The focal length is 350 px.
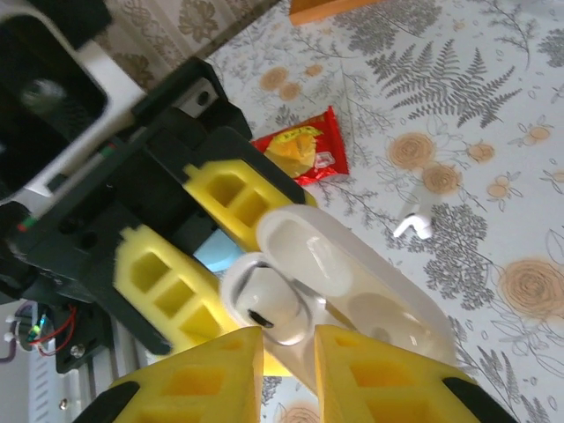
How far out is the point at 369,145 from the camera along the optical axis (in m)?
0.338

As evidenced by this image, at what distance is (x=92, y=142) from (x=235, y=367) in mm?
94

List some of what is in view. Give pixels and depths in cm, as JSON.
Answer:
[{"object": "snack packet", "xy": [304, 150], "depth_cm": 34.8}]

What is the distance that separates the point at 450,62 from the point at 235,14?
39.8 cm

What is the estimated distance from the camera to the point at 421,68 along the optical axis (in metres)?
0.354

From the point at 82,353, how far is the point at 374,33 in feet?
1.589

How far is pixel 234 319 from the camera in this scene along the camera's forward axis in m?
0.098

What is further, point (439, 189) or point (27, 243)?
point (439, 189)

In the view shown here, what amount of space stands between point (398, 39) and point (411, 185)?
0.630 feet

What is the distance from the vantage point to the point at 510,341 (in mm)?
224

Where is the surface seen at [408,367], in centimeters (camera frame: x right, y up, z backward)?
(2.4, -3.1, -6.7)

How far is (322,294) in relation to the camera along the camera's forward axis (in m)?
0.093

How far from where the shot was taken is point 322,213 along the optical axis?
91 mm

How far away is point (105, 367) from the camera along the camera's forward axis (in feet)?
1.143

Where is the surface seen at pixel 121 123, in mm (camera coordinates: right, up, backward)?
(-58, 31, -122)

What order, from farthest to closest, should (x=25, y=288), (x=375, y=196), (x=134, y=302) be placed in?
1. (x=25, y=288)
2. (x=375, y=196)
3. (x=134, y=302)

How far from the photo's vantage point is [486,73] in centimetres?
32.0

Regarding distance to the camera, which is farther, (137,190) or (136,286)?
(137,190)
